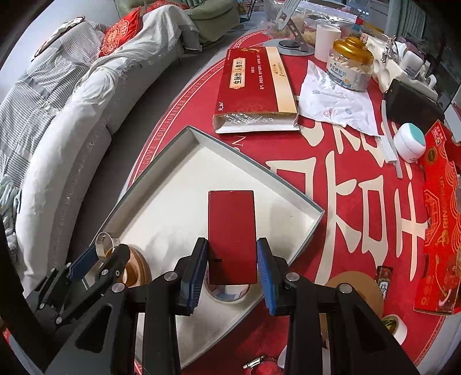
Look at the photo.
| the long red gift box located at (253, 86) distance from viewpoint | 25.5 cm |
| measured depth of the white tape roll located at (230, 294) | 15.2 cm |
| required jaw opening for the flat red box located at (232, 231) | 3.3 cm |
| the flat red box located at (232, 231) size along longest axis | 6.6 cm |
